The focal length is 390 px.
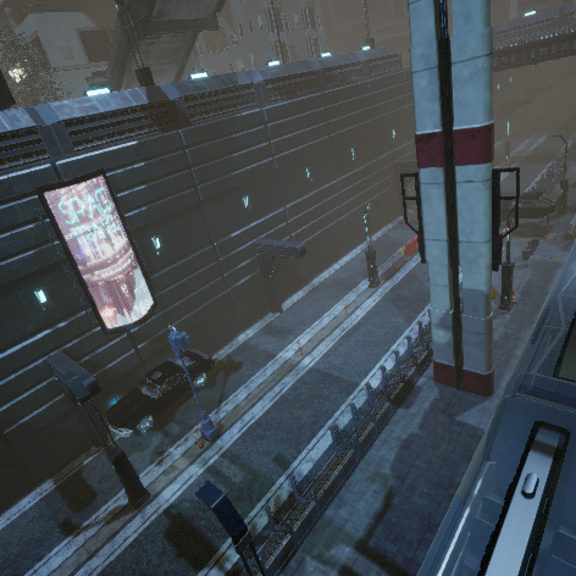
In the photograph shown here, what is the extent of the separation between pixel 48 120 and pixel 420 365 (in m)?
18.4

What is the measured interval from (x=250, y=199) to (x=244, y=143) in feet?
10.4

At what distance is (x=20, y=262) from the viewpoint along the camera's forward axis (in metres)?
14.4

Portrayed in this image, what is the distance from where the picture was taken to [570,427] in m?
8.90

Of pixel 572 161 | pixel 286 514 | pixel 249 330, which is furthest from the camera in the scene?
pixel 572 161

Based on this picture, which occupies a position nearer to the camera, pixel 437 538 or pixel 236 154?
pixel 437 538

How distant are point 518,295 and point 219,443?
55.7ft

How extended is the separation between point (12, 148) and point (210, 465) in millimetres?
14288

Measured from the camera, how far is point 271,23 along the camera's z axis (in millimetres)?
39722

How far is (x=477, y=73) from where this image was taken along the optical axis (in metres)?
10.6

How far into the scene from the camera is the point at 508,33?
138 feet

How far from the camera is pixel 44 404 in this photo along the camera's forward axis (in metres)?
16.0

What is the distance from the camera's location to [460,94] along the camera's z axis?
1113 cm

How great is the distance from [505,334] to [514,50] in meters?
25.5

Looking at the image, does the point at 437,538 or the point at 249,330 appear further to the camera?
the point at 249,330

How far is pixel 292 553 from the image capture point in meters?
11.9

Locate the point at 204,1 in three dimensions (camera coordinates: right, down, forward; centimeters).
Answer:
(-470, -1603, 2109)

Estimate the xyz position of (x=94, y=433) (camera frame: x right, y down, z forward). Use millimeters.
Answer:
(-8634, 6459, 17367)

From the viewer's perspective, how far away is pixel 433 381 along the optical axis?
17.0 m

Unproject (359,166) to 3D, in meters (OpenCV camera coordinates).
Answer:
(5.65, -9.74, 31.02)

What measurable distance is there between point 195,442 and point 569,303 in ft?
49.1

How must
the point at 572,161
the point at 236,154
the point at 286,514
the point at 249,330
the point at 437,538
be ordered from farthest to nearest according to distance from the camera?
the point at 572,161
the point at 249,330
the point at 236,154
the point at 286,514
the point at 437,538

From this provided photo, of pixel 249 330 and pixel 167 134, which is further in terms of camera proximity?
pixel 249 330
